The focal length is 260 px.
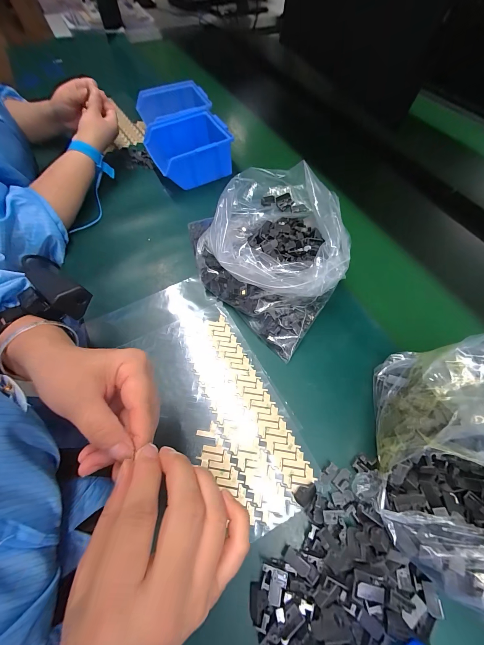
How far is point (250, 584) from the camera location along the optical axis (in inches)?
8.72

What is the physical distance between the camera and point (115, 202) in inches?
17.72

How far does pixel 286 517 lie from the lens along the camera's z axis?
0.242 m

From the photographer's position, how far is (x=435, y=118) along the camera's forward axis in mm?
576

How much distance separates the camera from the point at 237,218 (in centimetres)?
35.3

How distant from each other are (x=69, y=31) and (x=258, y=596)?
1.364 metres

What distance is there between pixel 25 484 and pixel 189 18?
129.8 centimetres

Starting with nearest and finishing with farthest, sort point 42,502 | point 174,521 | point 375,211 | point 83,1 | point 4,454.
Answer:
point 174,521 < point 4,454 < point 42,502 < point 375,211 < point 83,1

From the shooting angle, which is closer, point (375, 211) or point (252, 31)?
point (375, 211)

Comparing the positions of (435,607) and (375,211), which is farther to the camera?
(375,211)

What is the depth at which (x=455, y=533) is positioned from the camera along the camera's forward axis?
0.189 metres

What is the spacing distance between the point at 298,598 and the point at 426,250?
620 mm

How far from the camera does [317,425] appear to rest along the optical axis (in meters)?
0.279

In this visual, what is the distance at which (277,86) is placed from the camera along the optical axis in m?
0.736

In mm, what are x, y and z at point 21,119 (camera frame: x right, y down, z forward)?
(-420, -387, 493)

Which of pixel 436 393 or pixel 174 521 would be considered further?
pixel 436 393

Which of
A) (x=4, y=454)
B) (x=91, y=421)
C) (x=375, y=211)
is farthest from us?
(x=375, y=211)

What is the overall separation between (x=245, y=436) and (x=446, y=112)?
2.608 feet

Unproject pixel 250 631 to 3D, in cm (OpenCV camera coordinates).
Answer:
(0.7, 25.2, 21.1)

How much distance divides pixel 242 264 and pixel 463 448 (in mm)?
243

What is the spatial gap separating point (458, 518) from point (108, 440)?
0.256 metres

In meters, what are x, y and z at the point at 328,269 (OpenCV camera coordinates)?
(0.095, -0.058, 0.286)

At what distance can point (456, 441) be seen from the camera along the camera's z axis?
0.186 metres
